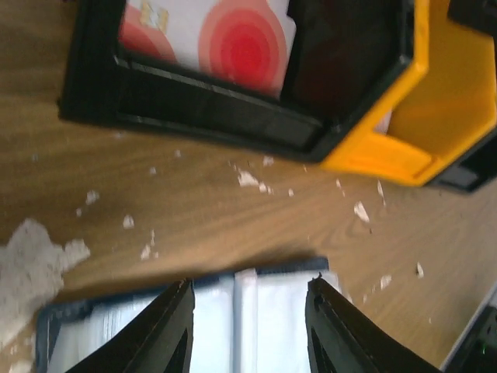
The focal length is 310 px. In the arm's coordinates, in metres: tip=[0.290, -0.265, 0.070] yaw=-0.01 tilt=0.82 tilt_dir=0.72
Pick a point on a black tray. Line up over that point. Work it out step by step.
Black tray: pixel (194, 101)
Where the gripper would land: (170, 270)
Gap right in the picture ≈ -0.009 m, ignoring height (the point only appears right of the landing spot because of the viewpoint)
Gap up in the picture ≈ 0.066 m
Picture right, in the arm's axes = (cos(yaw), sin(yaw)) = (cos(-0.01), sin(-0.01)) = (1.000, -0.010)
Picture up, in the arm's axes = (-sin(yaw), cos(yaw)) = (0.010, 1.000)
Move = gap right × picture right + gap up × picture up = -0.009 × (1.000, -0.010) + 0.066 × (0.010, 1.000) = (-0.008, 0.066) m
New position = tip + move = (0.290, -0.265) + (-0.008, 0.066) = (0.282, -0.199) m
Distance to move = √((-0.008)² + 0.066²) = 0.066 m
Lined up already (within 0.02 m)? 0.066 ≥ 0.02, so no
